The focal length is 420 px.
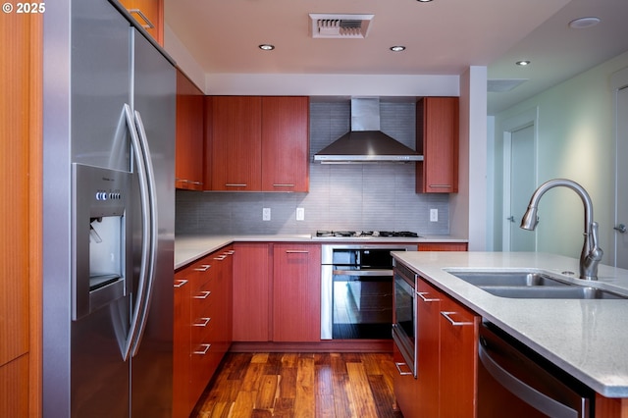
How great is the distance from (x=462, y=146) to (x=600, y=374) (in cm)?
306

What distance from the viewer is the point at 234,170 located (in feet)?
11.9

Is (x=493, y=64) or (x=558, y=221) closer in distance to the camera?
(x=493, y=64)

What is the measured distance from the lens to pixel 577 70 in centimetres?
400

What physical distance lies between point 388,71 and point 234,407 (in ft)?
9.50

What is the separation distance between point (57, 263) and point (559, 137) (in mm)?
4917

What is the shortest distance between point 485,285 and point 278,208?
2.43 meters

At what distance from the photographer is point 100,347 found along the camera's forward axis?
3.69ft

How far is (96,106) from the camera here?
1.10 m

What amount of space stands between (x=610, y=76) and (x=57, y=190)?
4.40 meters

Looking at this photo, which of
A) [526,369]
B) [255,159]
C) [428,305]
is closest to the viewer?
[526,369]

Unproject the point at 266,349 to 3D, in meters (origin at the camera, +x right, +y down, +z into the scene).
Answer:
(-0.39, 1.17, 3.46)

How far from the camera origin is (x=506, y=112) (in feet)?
18.6

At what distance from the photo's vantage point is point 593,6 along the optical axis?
2627 millimetres

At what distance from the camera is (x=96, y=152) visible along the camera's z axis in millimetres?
1095

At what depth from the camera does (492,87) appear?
4.42 m

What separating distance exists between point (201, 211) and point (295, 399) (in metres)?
2.03

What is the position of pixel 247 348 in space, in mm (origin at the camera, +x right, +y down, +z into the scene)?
(-549, 1159, 3453)

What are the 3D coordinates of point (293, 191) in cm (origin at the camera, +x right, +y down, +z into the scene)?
(-18, -15, 374)

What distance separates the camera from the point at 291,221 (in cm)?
396

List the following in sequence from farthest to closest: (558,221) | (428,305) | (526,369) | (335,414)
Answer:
(558,221) > (335,414) > (428,305) > (526,369)

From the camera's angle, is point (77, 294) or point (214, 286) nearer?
point (77, 294)

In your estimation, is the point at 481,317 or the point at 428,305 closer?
the point at 481,317
